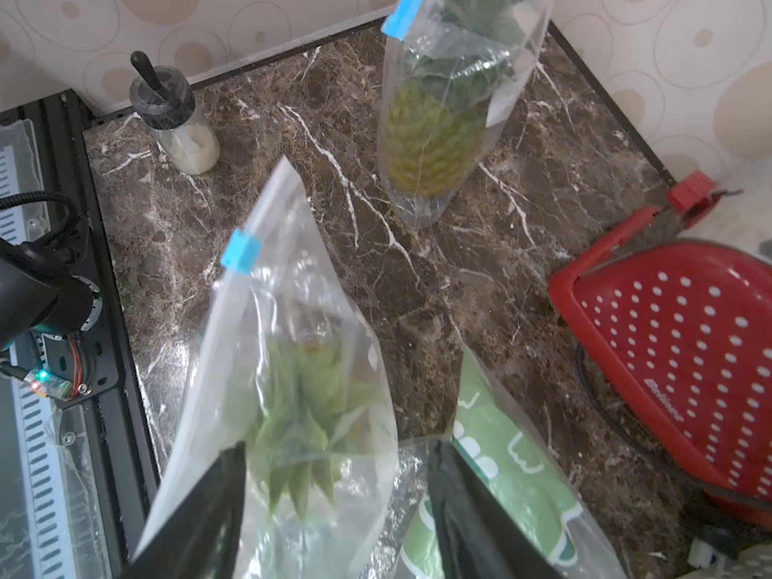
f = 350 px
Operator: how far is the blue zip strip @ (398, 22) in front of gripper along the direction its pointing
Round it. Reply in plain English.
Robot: Roughly 19 centimeters ahead of the tips.
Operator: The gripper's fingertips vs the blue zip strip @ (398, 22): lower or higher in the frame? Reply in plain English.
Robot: The gripper's fingertips are lower in the frame.
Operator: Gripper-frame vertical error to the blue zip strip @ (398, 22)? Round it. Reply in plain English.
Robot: Approximately 12 centimeters up.
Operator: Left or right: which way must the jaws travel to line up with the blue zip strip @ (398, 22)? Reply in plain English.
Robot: Looks like right.
